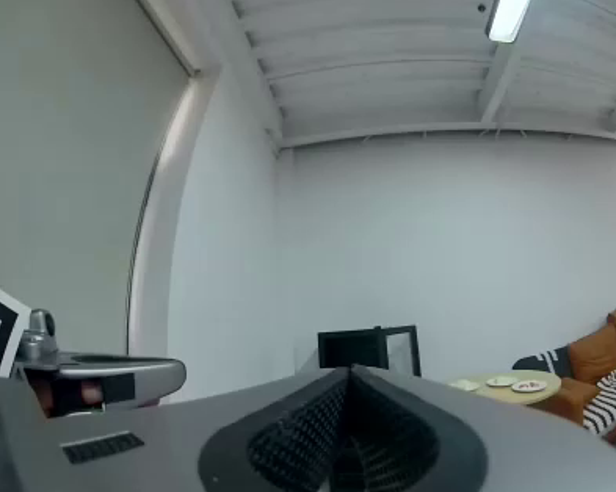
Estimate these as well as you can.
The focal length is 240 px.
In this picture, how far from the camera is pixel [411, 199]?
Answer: About 1.87 m.
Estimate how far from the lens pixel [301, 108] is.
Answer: It's roughly 2.02 m from the lens.
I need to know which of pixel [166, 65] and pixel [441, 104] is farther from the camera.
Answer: Pixel [441, 104] lies farther out.
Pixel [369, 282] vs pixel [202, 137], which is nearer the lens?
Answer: Pretty sure it's pixel [202, 137].
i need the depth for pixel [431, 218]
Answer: I'd say 1.78 m.
